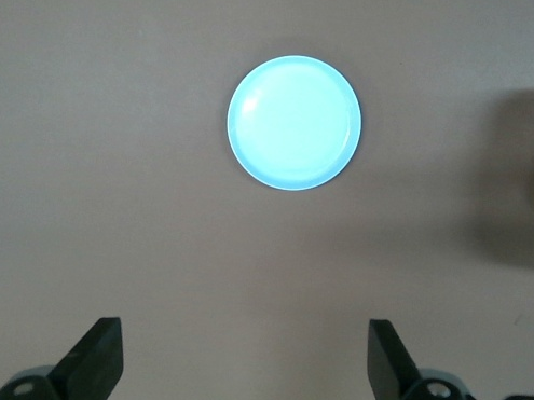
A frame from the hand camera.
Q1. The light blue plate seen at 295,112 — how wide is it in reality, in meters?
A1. 0.184 meters.

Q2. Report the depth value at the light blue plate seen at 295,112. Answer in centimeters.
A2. 58.8 centimeters.

